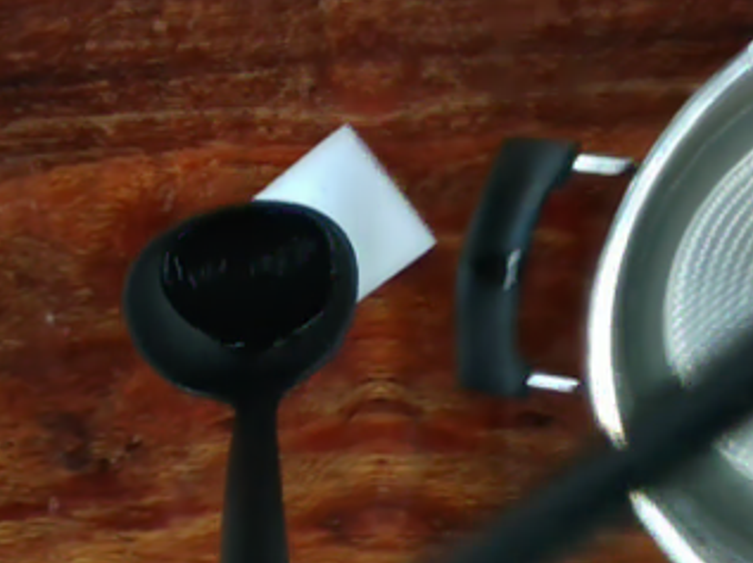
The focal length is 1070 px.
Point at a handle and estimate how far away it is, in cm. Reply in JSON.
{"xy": [530, 169], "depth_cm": 41.4}
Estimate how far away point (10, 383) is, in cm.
57.3
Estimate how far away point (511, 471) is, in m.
0.540
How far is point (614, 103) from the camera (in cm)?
50.5
